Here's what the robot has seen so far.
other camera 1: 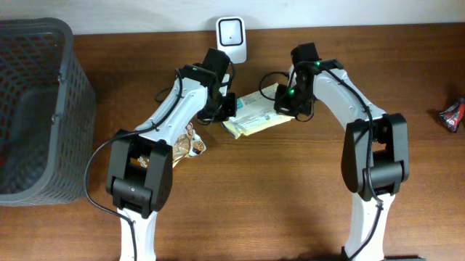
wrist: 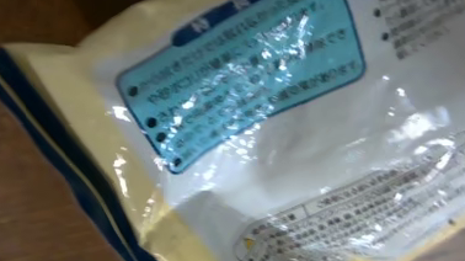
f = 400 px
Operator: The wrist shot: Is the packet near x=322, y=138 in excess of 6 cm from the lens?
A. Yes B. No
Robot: A
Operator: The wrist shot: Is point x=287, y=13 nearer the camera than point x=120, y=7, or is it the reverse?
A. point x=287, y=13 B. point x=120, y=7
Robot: A
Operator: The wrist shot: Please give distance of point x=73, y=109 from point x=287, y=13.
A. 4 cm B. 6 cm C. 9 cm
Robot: B
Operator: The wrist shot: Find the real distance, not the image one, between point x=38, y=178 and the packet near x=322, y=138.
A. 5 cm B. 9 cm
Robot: B
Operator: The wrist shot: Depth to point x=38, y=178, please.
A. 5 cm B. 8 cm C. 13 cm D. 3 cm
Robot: C
